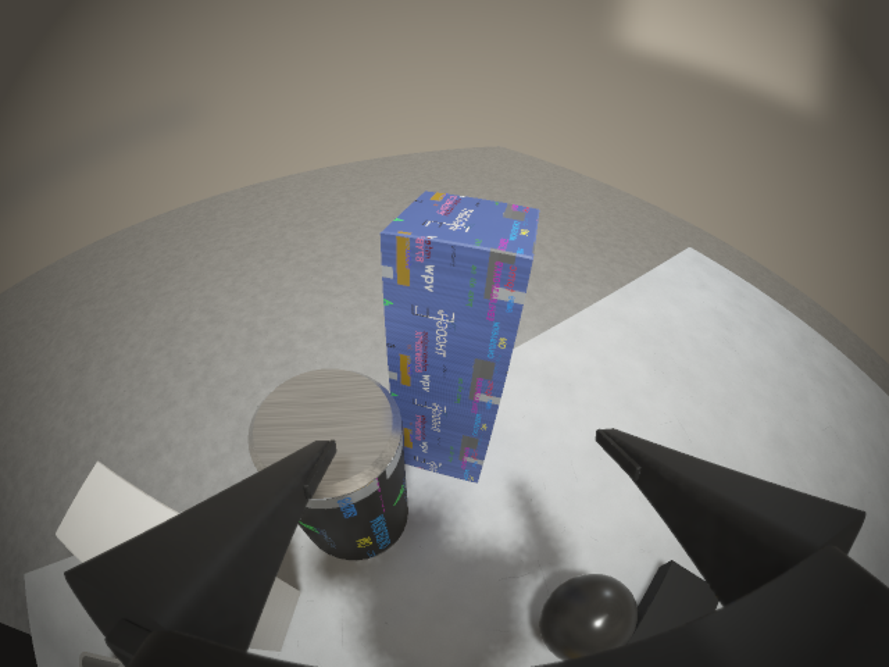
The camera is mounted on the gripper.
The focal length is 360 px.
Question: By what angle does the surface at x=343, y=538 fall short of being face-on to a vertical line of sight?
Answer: 90 degrees.

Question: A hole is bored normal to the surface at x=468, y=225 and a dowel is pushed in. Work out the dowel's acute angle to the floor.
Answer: 90 degrees.

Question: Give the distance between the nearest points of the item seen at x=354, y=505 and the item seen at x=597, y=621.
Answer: 0.098 metres.

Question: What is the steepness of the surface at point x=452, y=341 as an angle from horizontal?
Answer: 90 degrees.

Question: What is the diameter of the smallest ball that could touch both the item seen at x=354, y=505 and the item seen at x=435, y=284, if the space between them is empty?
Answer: 0.013 metres.

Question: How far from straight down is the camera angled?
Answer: 50 degrees.

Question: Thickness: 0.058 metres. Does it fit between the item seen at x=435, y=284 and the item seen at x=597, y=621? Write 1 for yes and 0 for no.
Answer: 1

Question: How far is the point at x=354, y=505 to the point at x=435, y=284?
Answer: 0.101 metres.

